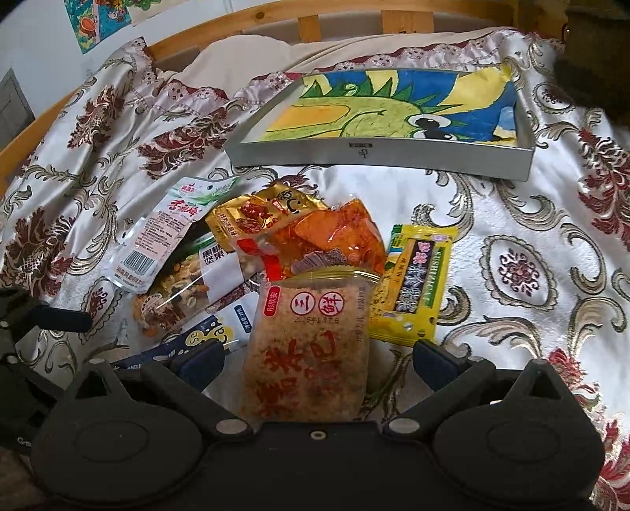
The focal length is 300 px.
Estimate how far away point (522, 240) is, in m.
0.204
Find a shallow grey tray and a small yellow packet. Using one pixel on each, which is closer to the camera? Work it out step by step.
Shallow grey tray: at (502, 162), depth ≈ 21.5 cm
Small yellow packet: at (408, 297), depth ≈ 19.1 cm
Comparison: 19.1 < 21.5
Closer: small yellow packet
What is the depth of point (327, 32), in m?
0.510
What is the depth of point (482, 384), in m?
0.072
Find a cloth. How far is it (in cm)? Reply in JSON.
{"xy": [539, 275], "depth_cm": 18.3}
